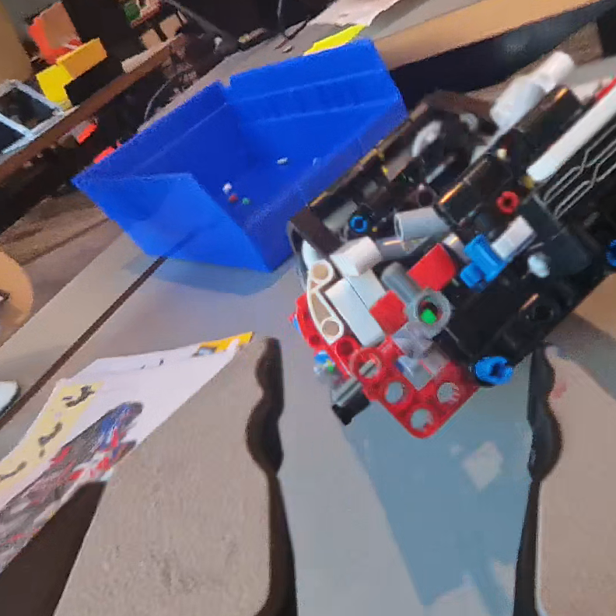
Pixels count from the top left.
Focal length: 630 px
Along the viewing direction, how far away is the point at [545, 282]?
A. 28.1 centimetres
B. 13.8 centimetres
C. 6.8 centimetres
B
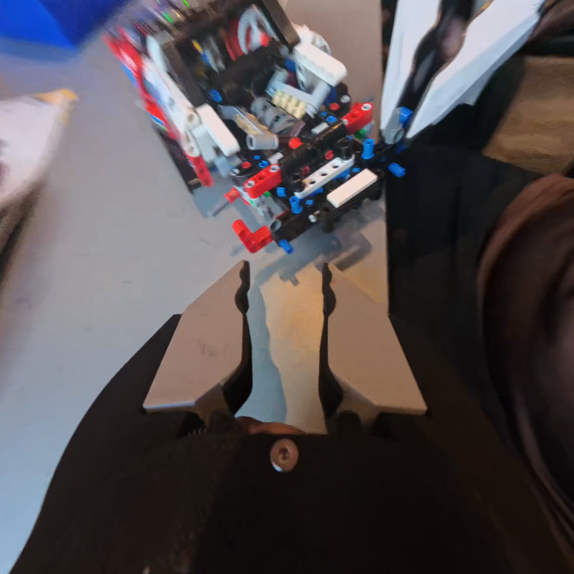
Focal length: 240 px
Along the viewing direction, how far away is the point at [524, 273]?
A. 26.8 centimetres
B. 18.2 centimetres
B
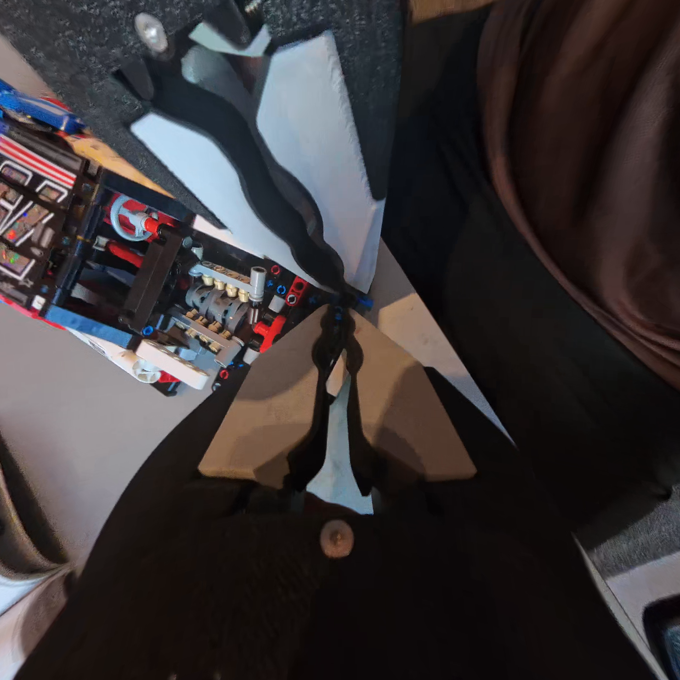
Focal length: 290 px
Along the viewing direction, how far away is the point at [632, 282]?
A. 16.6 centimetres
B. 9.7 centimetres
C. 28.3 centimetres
A
